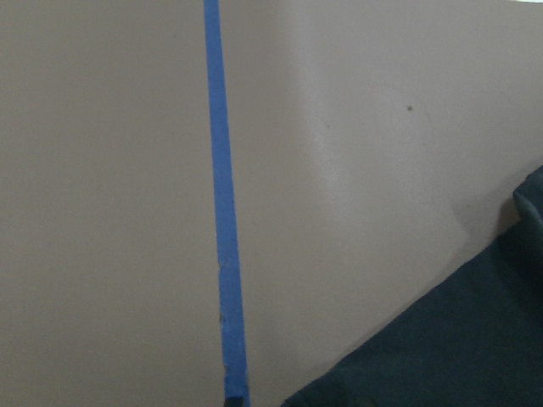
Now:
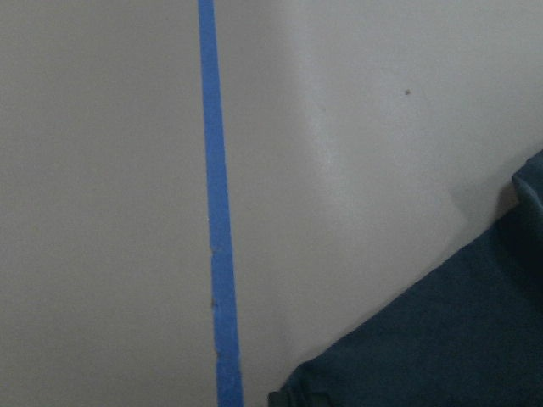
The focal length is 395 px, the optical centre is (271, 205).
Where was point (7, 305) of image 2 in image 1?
[20, 320]
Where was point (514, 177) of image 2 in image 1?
[515, 193]
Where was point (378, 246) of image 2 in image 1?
[382, 261]
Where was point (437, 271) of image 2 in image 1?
[440, 286]
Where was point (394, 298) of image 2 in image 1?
[398, 313]
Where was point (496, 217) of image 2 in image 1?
[497, 232]
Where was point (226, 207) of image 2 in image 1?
[233, 222]
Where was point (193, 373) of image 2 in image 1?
[201, 387]
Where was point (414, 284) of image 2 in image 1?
[417, 299]
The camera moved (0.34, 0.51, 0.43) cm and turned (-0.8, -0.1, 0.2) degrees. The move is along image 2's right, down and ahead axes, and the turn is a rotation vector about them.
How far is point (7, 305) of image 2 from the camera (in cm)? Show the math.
Same point in image 1: (20, 320)
Lens distortion: small
Without the rotation = (20, 320) rotated by (0.8, 0.1, -0.2) degrees = (22, 315)
Parallax in x = 22 − 7 = 15 px
Pixels from centre = 22 − 271 = -249 px
Depth = (focal length × move right − pixels from centre × move ahead) / parallax = (395 × 0.34 − (-249) × 0.43) / 15 = (134.3 − (-107.07)) / 15 = 241.37 / 15 = 16.1 cm
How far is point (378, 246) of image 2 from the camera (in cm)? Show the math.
Same point in image 1: (382, 261)
Lens distortion: small
Without the rotation = (382, 261) rotated by (0.8, 0.1, -0.2) degrees = (383, 255)
Parallax in y = 255 − 246 = 9 px, too small to triangulate
Depth ≈ 19.6 cm
